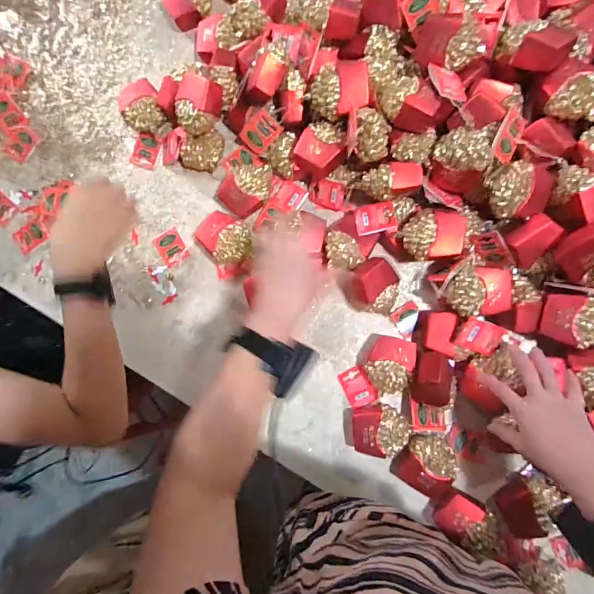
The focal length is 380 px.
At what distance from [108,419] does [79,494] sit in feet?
4.209

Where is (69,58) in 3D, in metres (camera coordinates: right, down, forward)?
(-0.408, -0.427, 0.683)

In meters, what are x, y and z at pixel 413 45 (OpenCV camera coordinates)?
(0.177, -0.380, 0.578)

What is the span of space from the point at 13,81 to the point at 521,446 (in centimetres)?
98.7

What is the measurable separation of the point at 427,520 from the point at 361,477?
11.5cm

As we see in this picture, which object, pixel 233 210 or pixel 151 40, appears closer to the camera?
pixel 233 210

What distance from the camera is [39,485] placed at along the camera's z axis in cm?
142.2

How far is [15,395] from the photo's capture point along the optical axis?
0.429 metres

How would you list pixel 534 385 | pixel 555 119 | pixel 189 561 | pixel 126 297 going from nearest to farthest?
pixel 189 561
pixel 534 385
pixel 555 119
pixel 126 297

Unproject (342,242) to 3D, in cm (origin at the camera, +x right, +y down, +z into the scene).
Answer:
(7.0, -8.4, 58.6)

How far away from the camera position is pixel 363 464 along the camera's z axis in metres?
0.595

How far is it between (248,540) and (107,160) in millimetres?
865

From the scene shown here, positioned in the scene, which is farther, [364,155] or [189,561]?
[364,155]

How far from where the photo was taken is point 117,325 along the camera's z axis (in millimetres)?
632

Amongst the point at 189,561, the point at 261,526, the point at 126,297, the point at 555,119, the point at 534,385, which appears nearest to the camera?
the point at 189,561

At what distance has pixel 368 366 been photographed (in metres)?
0.579

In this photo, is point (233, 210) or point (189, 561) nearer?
point (189, 561)

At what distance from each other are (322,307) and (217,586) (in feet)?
1.346

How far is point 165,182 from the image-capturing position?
65.5cm

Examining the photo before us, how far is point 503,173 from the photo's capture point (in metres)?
0.514

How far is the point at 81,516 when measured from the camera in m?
1.468

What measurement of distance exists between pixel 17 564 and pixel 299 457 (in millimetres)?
1481

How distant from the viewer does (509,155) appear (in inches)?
20.72
